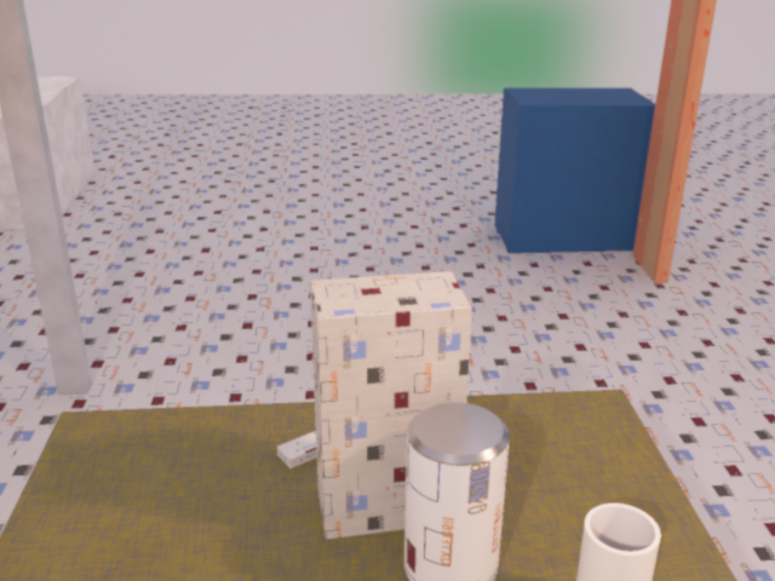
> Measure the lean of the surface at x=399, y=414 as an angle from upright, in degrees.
Approx. 0°.
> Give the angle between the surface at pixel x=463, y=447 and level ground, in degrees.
Approx. 0°.
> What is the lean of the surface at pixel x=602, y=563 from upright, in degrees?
Approx. 0°.
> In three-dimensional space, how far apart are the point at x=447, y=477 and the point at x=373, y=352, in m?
Approx. 0.10 meters.
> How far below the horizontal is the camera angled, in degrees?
Approx. 26°.
